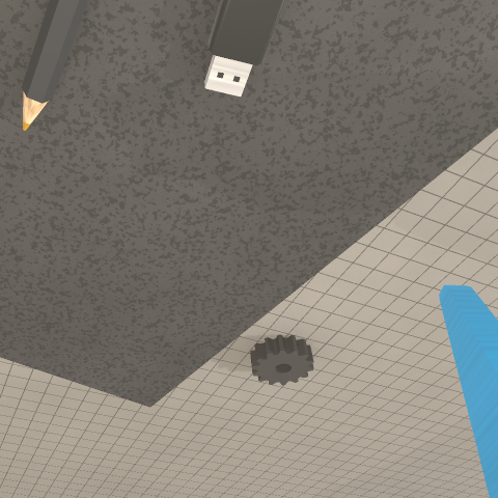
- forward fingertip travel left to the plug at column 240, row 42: 81 millimetres
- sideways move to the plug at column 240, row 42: right by 14 millimetres
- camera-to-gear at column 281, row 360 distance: 279 millimetres
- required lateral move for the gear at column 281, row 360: right
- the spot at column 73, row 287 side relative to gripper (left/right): left
